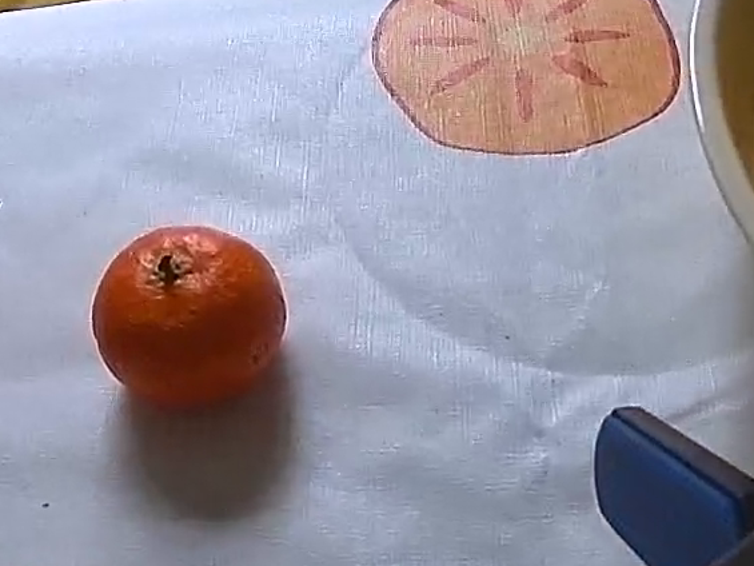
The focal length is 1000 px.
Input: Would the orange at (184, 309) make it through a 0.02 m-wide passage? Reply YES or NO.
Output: NO
